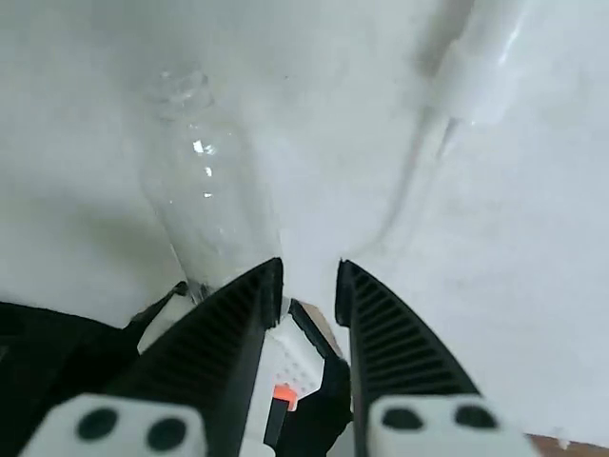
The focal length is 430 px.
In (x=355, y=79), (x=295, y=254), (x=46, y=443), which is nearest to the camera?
(x=46, y=443)

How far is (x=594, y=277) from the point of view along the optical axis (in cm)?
18.0

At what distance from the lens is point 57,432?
0.069 metres

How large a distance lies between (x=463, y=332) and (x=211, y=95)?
0.525 feet

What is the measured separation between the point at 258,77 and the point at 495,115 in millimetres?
77

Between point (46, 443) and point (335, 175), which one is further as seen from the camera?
point (335, 175)

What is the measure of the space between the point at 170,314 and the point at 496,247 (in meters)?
0.161

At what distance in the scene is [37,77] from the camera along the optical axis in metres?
0.159

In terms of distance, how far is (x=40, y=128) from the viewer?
0.568 feet

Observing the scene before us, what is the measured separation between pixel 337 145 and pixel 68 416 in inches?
4.62

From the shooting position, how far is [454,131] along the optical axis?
14.8 cm

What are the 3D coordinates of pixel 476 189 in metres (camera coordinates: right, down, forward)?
(0.061, -0.015, 0.161)

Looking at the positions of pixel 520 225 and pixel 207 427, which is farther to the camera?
pixel 520 225

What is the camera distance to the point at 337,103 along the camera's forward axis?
14.8 centimetres

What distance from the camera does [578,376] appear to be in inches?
8.77

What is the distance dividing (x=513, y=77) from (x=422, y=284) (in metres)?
0.097

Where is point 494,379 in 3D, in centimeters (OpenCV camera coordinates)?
(9.8, 8.2, 23.4)

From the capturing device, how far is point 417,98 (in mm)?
143

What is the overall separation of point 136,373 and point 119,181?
12.0cm

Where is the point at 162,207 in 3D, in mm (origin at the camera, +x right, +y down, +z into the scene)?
(-67, -10, 190)

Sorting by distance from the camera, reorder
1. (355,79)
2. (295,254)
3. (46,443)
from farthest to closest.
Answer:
(295,254) > (355,79) > (46,443)

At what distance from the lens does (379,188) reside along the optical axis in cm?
16.7

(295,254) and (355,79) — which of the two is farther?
(295,254)
